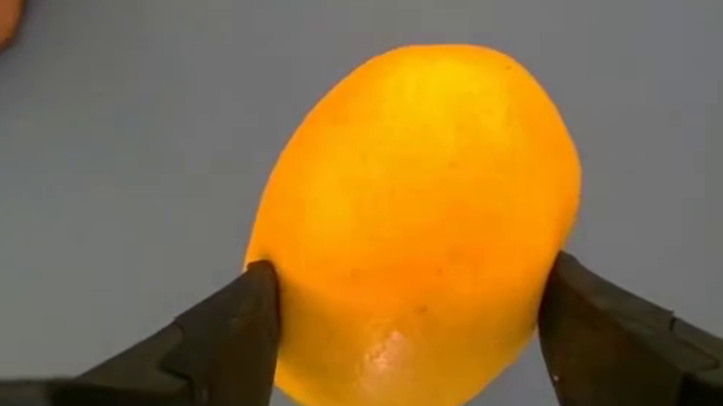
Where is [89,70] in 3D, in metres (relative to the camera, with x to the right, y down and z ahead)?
(-0.189, -0.092, 0.327)

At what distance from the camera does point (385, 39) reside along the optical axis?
0.291 meters

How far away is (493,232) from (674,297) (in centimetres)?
16.6

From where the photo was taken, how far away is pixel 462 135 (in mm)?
91

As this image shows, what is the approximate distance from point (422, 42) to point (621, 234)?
151 millimetres

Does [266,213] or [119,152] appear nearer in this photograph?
[266,213]

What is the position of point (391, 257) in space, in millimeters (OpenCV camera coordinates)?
(5, 10, 91)

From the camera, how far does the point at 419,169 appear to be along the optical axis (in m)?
0.091

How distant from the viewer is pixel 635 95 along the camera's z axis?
0.819 feet

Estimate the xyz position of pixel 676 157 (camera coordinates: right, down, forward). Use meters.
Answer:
(0.151, -0.022, 0.233)

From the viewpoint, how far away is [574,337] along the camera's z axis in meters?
0.085

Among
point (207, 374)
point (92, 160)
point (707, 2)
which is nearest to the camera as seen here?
point (207, 374)

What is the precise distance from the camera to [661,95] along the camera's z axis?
24.7cm

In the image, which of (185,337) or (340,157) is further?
(340,157)

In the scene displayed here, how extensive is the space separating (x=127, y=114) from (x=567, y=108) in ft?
0.864

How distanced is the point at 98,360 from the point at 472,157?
23.8cm

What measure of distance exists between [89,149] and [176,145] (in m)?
0.062

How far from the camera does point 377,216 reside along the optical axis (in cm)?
9.1

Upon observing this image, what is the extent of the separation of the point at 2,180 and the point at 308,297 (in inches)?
12.06

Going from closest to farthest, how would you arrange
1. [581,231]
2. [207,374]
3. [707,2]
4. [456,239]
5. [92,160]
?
[207,374], [456,239], [581,231], [707,2], [92,160]

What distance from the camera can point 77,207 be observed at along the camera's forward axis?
285 mm

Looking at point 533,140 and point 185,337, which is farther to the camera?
point 533,140

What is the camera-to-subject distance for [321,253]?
0.307ft
